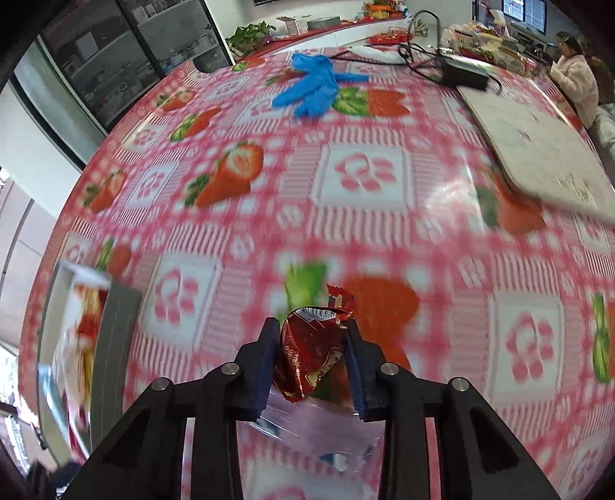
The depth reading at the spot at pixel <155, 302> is 16 centimeters.
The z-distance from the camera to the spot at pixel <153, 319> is 15 centimeters.
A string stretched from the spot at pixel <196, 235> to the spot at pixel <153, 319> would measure 8 centimeters.
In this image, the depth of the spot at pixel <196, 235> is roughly 17 centimeters.
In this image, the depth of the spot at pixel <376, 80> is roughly 23 centimeters.
